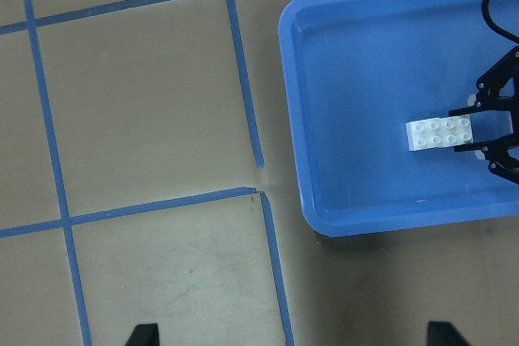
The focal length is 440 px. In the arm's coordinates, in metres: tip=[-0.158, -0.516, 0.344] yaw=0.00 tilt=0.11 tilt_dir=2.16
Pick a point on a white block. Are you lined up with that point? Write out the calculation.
White block: at (448, 131)
Where the gripper would land: (290, 214)
Offset right in the image ≈ 0.174 m
Offset up in the image ≈ 0.093 m
Image right, in the arm's axes = (cos(yaw), sin(yaw)) = (cos(0.00), sin(0.00)) = (1.000, 0.000)
Image up, in the arm's axes = (-sin(yaw), cos(yaw)) = (0.000, 1.000)
Move = offset right × image right + offset up × image up = 0.174 × (1.000, 0.000) + 0.093 × (0.000, 1.000) = (0.174, 0.093) m
Goal = tip + move = (-0.158, -0.516) + (0.174, 0.093) = (0.016, -0.423) m
Distance to move = √(0.174² + 0.093²) = 0.197 m
Lined up (within 0.02 m)? 0.197 ≥ 0.02, so no
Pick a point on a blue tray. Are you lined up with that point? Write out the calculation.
Blue tray: at (381, 56)
Where the gripper would land: (290, 214)
Offset right in the image ≈ 0.107 m
Offset up in the image ≈ 0.182 m
Image right, in the arm's axes = (cos(yaw), sin(yaw)) = (cos(0.00), sin(0.00)) = (1.000, 0.000)
Image up, in the arm's axes = (-sin(yaw), cos(yaw)) = (0.000, 1.000)
Move = offset right × image right + offset up × image up = 0.107 × (1.000, 0.000) + 0.182 × (0.000, 1.000) = (0.107, 0.182) m
Goal = tip + move = (-0.158, -0.516) + (0.107, 0.182) = (-0.051, -0.334) m
Distance to move = √(0.107² + 0.182²) = 0.211 m
Lined up (within 0.02 m)? 0.211 ≥ 0.02, so no
